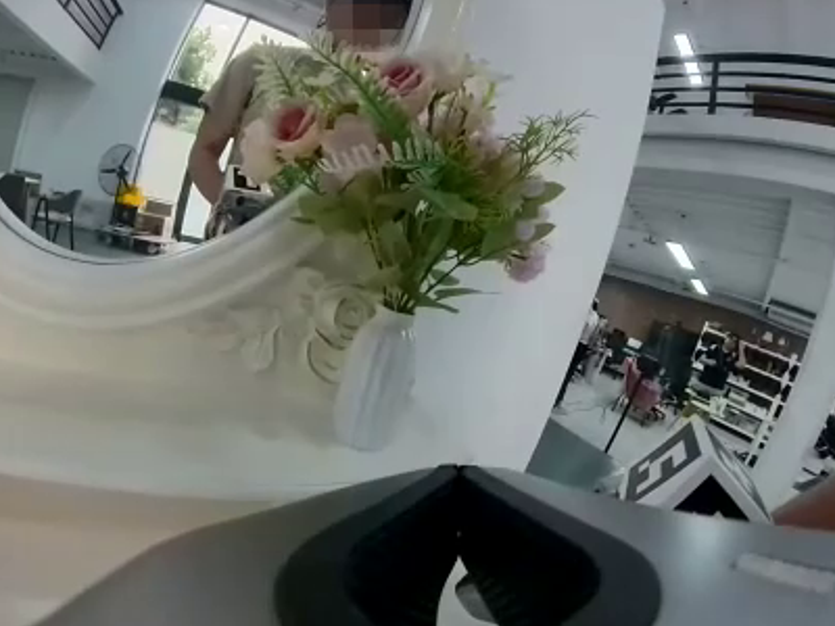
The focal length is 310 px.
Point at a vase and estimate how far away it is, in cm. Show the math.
Location: (372, 380)
Endpoints: (340, 372), (411, 387)
Size in the image = sqrt((411 - 340)^2 + (387 - 372)^2) = 73 px
Physical size: about 5.9 cm
Depth = focal length * physical size / size in the image = 310 * 5.9 / 73 = 25.1 cm
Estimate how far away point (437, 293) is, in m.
0.279
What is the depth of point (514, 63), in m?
0.368
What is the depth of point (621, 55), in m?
0.523
